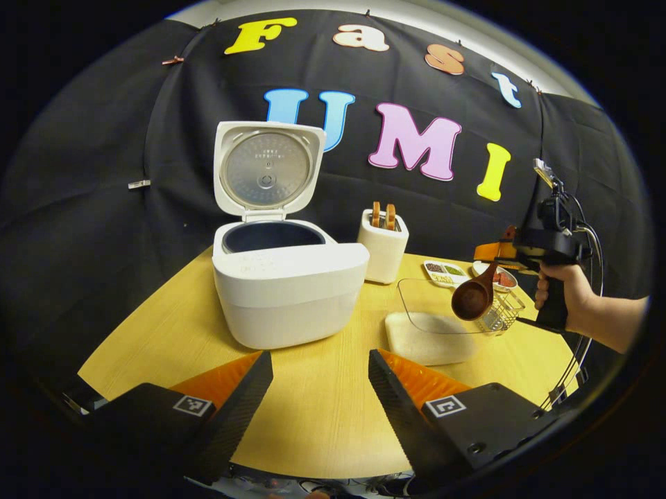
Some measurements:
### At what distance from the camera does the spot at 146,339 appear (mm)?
Roughly 270 millimeters from the viewpoint.

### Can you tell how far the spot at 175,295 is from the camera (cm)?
It's about 40.6 centimeters away.

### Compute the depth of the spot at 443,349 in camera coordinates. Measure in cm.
Maybe 33.4 centimeters.

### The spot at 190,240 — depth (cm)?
Approximately 78.3 centimeters.

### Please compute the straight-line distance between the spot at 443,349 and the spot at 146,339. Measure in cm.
Roughly 55.6 centimeters.

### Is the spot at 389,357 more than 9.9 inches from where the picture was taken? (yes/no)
No

